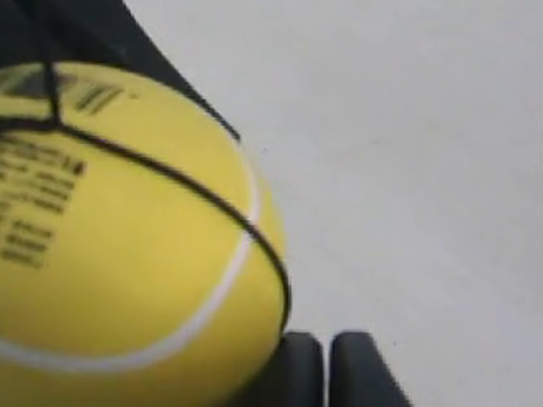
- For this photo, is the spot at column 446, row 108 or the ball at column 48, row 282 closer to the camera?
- Of the spot at column 446, row 108 and the ball at column 48, row 282, the shallower in depth is the ball at column 48, row 282.
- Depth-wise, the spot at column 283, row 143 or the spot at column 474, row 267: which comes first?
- Looking at the spot at column 283, row 143 and the spot at column 474, row 267, the camera sits closer to the spot at column 474, row 267.
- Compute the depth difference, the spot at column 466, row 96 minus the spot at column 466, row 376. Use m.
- The spot at column 466, row 96 is farther from the camera than the spot at column 466, row 376 by 0.127 m.
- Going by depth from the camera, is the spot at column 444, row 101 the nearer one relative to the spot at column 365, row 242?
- no
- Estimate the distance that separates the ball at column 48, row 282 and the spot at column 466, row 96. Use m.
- The straight-line distance between the ball at column 48, row 282 and the spot at column 466, row 96 is 0.374 m.
